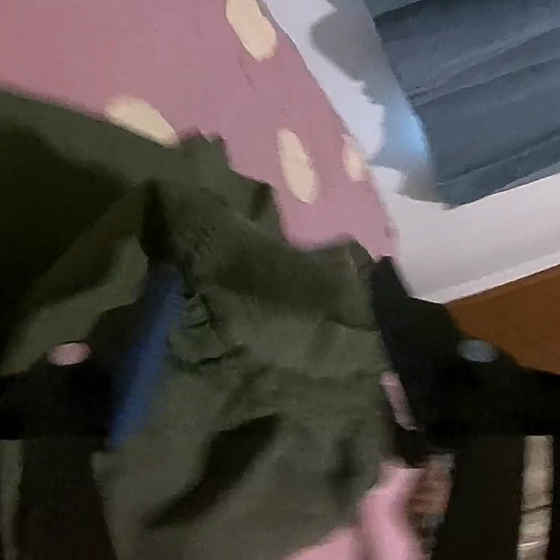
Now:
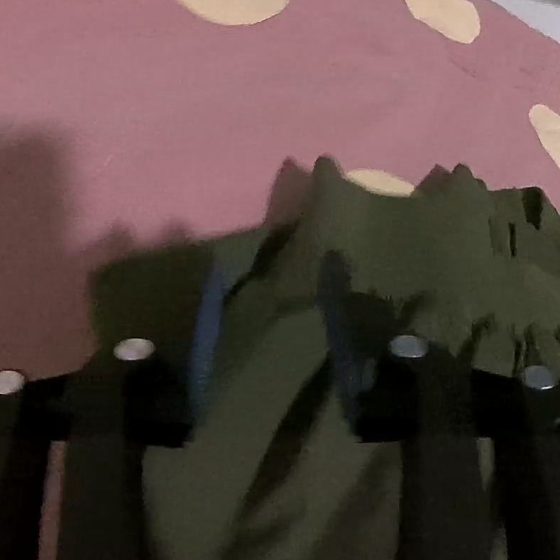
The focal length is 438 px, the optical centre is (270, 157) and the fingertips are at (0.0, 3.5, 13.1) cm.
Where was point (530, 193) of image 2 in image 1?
[261, 188]
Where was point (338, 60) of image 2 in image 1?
[161, 15]
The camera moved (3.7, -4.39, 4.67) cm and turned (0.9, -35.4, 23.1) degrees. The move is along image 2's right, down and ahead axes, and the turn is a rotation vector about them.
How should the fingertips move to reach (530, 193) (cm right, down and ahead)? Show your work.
In image 1: (261, 188)
Lens distortion: too large to triangulate
Depth ≈ 30.3 cm
Right of the camera ≈ 20.7 cm
Down from the camera ≈ 2.9 cm
From the fingertips = (right, down, depth) - fingertips = (20.7, 2.9, 30.3) - (0.0, 3.5, 13.1) = (20.7, -0.6, 17.2) cm
Would closing now pinch that exact spot? no
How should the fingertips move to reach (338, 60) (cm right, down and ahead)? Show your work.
In image 1: (161, 15)
Lens distortion: too large to triangulate
Depth ≈ 31.1 cm
Right of the camera ≈ 5.0 cm
Down from the camera ≈ -7.1 cm
From the fingertips = (right, down, depth) - fingertips = (5.0, -7.1, 31.1) - (0.0, 3.5, 13.1) = (5.0, -10.6, 18.0) cm
Would closing now pinch that exact spot? no
